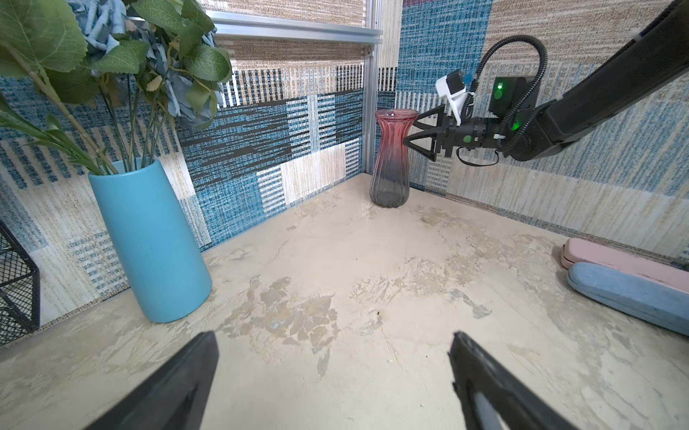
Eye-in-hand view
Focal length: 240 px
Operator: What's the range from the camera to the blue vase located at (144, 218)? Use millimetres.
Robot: 295 millimetres
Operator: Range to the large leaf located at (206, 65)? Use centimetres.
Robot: 26.4 centimetres
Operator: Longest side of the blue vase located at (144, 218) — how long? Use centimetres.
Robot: 20.9 centimetres
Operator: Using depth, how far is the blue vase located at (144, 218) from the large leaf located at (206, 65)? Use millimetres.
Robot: 186 millimetres
